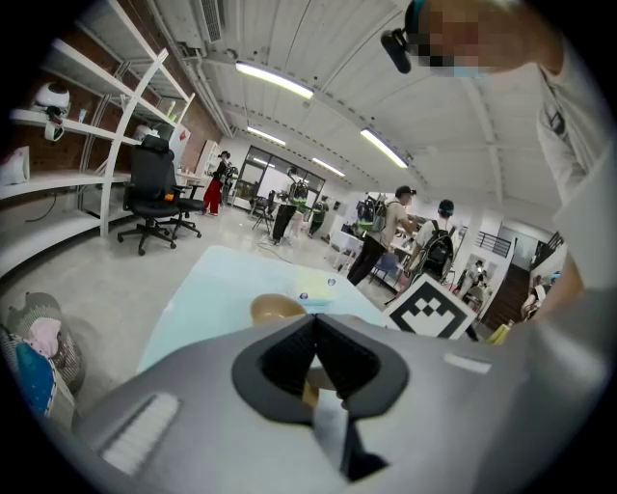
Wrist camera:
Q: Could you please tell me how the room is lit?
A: Bright strip lights on the ceiling light the room.
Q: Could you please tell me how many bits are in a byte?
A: Eight bits
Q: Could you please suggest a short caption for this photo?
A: Gripper over a table in a busy workspace
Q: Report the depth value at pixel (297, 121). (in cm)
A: 284cm
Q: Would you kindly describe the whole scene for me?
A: A gripper with dark jaws points toward a pale blue table holding a brown bowl and a few other items, with a black-and-white marker card nearby. Behind it is a large room with white shelves on the left, black office chairs and several people standing around. Someone wearing a head-mounted device leans in at the upper right, with their face pixelated.
